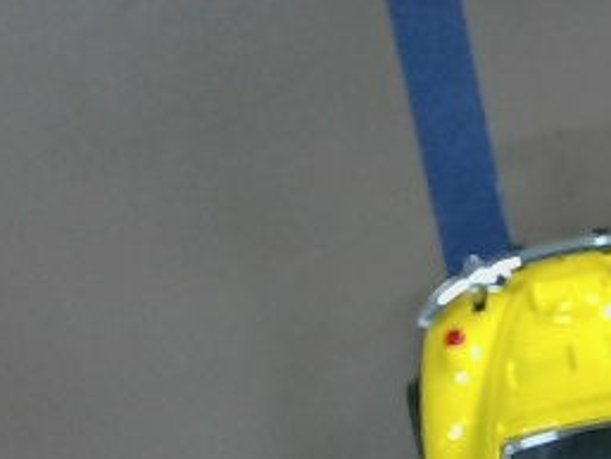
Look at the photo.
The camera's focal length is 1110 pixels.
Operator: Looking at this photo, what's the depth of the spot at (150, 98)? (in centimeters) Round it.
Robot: 16 centimeters
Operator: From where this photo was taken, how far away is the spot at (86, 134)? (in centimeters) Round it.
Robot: 16 centimeters
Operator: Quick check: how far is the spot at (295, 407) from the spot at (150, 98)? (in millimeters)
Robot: 50 millimeters
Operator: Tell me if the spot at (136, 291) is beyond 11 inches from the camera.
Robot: nope
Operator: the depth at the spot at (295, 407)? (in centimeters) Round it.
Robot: 17 centimeters
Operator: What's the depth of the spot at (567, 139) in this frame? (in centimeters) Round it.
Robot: 15 centimeters
